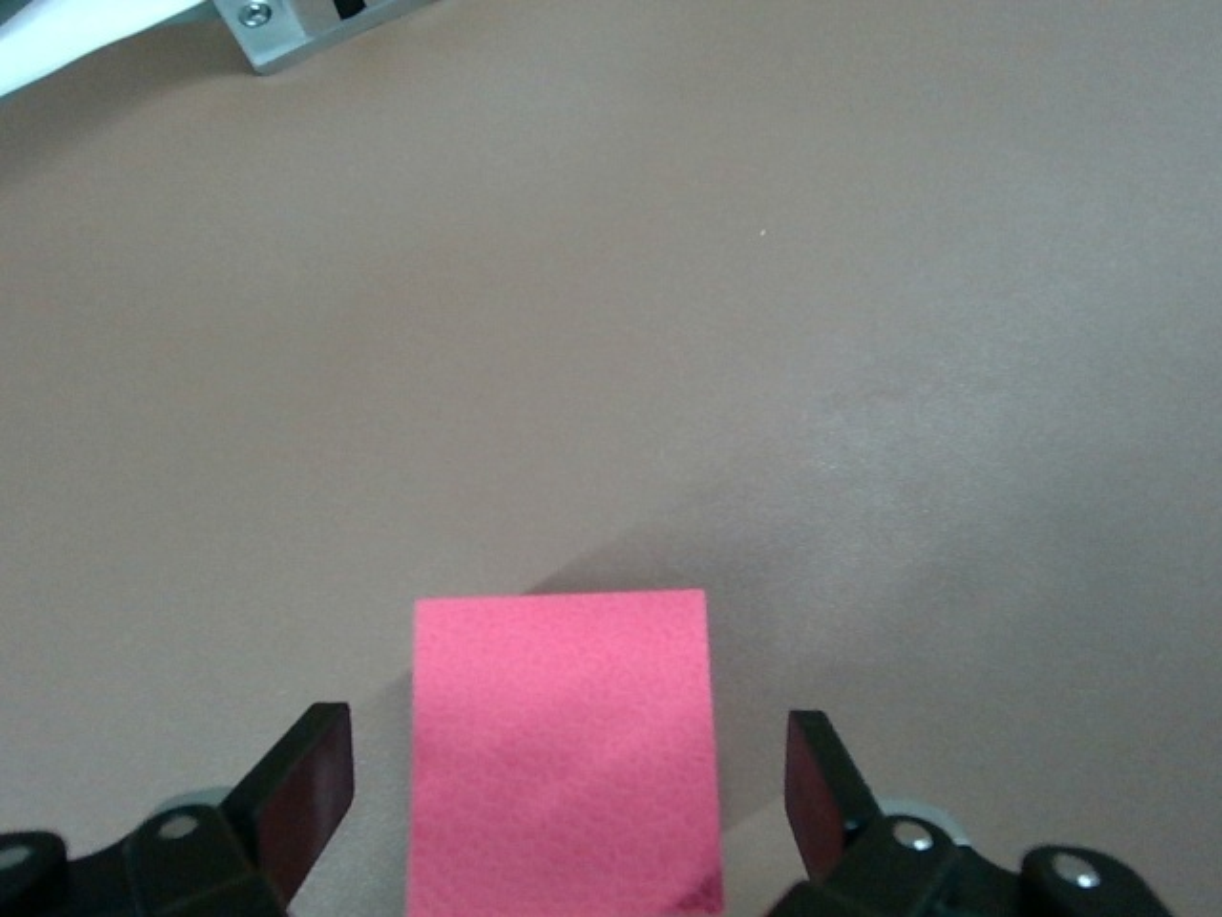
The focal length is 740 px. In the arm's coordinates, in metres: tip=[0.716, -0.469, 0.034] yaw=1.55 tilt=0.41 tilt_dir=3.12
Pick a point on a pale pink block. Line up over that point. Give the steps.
Pale pink block: at (566, 755)
Spot straight below the gripper: (570, 746)
Error right in the picture ~ 0.001 m
Error up in the picture ~ -0.001 m
Picture right, in the arm's axes = (cos(yaw), sin(yaw)) = (cos(1.55), sin(1.55)) = (0.021, 1.000)
Picture up, in the arm's axes = (-sin(yaw), cos(yaw)) = (-1.000, 0.021)
Move = error right * picture right + error up * picture up = 0.001 * (0.021, 1.000) + (-0.001) * (-1.000, 0.021) = (0.001, 0.001) m
Goal = tip + move = (0.716, -0.469) + (0.001, 0.001) = (0.717, -0.468) m
Distance to move = sqrt(0.001**2 + 0.001**2) = 0.001 m
Lined up before the move (within 0.02 m)? 0.001 < 0.02, so yes
